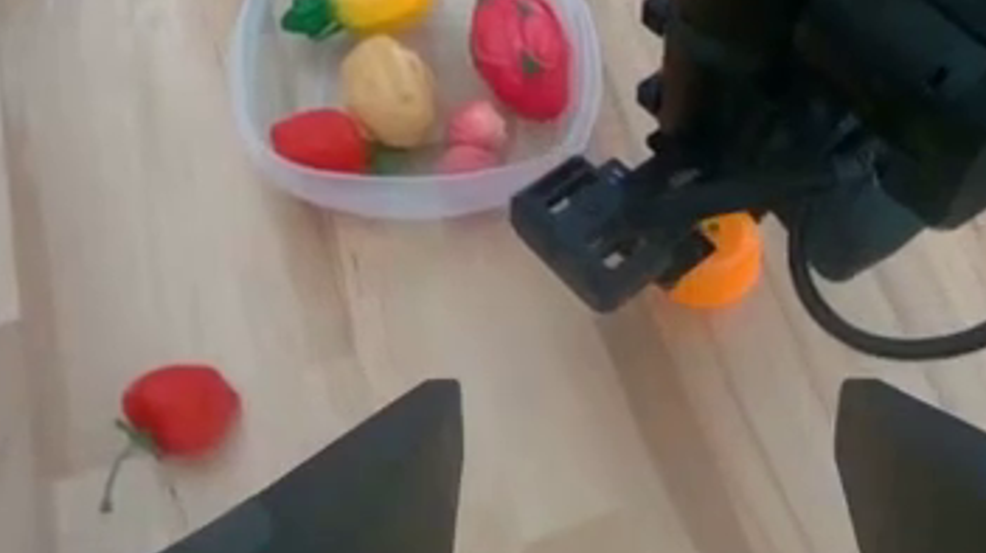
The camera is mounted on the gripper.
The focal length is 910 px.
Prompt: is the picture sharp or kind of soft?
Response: it's fairly soft and a bit blurry, without much fine detail.

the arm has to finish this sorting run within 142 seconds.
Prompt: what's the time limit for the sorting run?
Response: the sorting run has to be done within 142 seconds.

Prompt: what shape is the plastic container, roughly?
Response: a rounded square

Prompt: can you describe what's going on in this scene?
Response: a clear plastic container with several colorful toy fruits sits on a light wooden surface, and a red fruit with a green stem lies outside it. a black robotic device with a cable reaches in from the right, partly covering an orange object. two dark gripper fingers show at the bottom edge.

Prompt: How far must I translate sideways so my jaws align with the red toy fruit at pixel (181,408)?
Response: left 6.8 inches

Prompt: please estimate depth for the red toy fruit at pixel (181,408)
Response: 14.6 inches

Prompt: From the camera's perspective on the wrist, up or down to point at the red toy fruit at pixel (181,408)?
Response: down

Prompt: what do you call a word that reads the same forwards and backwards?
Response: it's called a palindrome, like 'level'.

